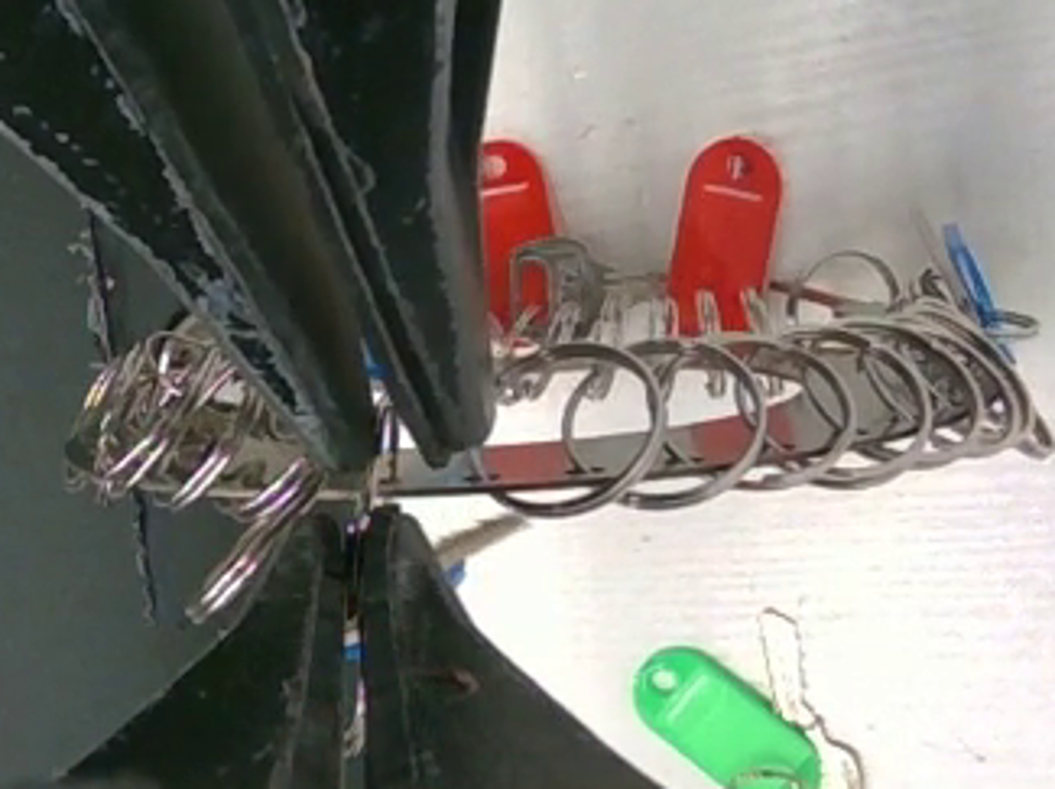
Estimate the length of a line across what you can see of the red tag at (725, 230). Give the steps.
Physical span ≈ 3.7 cm
Edge pixels: (713, 302), (742, 136)
Span in the image = sqrt((742 - 713)^2 + (302 - 136)^2) = 169 px
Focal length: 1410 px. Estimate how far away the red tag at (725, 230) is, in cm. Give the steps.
Depth = focal length * physical span / span in the image = 1410 * 3.7 / 169 = 30.9 cm
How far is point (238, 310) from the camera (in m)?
0.130
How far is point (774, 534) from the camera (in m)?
0.325
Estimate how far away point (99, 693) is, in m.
0.392
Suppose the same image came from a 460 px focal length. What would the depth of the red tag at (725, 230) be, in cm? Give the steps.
Depth = focal length * physical span / span in the image = 460 * 3.7 / 169 = 10.1 cm
